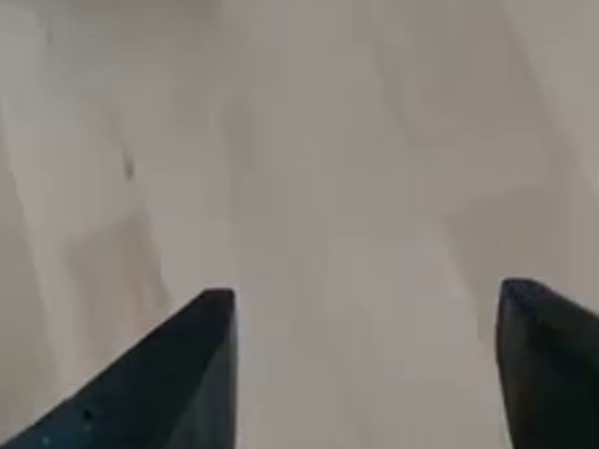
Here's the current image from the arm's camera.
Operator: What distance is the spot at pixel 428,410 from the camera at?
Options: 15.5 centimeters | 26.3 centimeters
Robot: 26.3 centimeters
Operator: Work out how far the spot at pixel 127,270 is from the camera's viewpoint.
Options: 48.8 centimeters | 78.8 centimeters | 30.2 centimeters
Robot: 30.2 centimeters
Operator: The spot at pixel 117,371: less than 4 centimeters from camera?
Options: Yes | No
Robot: No
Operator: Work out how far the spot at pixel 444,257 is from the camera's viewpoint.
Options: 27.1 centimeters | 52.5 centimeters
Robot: 27.1 centimeters
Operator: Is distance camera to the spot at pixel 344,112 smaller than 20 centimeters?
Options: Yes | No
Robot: No
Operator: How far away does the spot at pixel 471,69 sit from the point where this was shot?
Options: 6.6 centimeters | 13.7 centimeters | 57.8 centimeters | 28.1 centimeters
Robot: 28.1 centimeters
